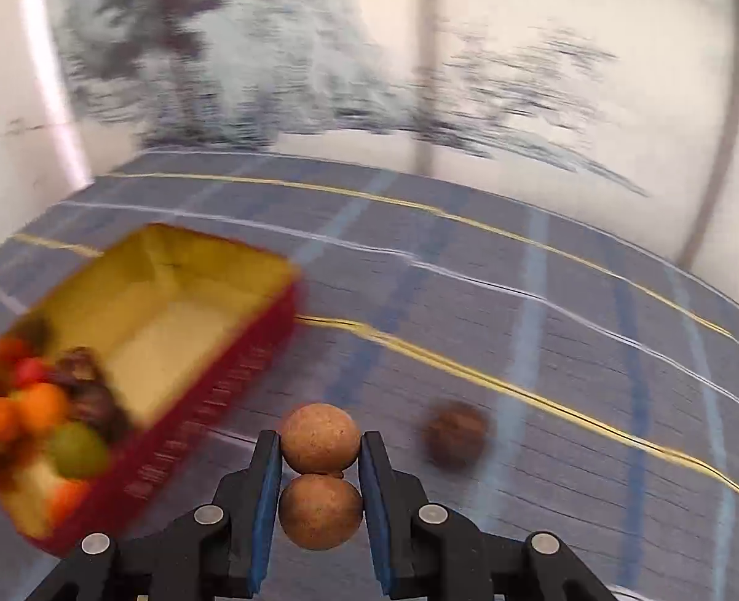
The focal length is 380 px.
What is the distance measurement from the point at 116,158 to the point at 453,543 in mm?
1107

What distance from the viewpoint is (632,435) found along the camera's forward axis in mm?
209

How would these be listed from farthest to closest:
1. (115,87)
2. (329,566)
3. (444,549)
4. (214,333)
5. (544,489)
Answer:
1. (115,87)
2. (214,333)
3. (544,489)
4. (329,566)
5. (444,549)

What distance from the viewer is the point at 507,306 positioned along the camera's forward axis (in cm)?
30.4

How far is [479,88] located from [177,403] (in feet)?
1.909

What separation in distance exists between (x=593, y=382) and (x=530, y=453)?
89 millimetres

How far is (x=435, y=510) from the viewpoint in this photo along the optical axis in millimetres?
75

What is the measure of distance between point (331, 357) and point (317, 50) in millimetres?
556

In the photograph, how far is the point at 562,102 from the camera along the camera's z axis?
460 mm

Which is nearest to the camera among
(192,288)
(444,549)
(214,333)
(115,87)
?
(444,549)

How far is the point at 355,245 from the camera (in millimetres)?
360

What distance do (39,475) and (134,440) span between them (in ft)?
0.388

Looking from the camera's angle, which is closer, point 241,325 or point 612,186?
point 241,325

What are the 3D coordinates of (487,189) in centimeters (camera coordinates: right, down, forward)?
(20.1, -18.8, 59.8)

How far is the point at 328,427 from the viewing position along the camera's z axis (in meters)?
0.108

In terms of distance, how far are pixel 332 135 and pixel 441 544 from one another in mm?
679

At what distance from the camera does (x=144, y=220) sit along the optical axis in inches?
16.13

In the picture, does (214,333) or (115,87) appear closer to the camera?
(214,333)

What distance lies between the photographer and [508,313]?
0.975 ft

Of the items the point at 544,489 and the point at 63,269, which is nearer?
the point at 544,489

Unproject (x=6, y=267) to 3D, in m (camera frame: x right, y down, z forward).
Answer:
(-0.498, -0.067, 0.344)

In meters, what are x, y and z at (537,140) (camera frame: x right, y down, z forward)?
(0.267, -0.254, 0.514)

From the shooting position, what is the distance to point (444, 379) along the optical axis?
0.241m
